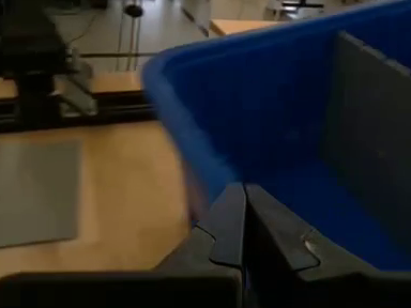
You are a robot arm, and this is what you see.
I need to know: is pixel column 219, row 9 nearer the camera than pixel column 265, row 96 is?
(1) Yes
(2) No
(2) No
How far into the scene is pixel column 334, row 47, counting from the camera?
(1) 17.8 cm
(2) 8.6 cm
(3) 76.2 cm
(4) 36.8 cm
(4) 36.8 cm
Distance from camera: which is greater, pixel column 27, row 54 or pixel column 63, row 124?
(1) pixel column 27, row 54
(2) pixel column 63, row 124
(2) pixel column 63, row 124
